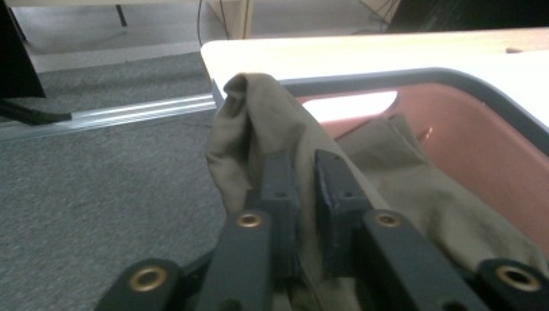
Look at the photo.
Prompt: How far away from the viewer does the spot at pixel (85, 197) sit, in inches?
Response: 34.0 in.

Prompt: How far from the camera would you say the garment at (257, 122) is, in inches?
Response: 4.8 in.

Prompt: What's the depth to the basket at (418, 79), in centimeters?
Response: 19.6 cm.

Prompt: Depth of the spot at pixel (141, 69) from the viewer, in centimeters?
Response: 126.7 cm.

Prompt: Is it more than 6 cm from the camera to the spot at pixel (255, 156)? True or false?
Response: True.

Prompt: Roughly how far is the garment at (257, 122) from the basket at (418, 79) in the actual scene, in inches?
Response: 5.2 in.

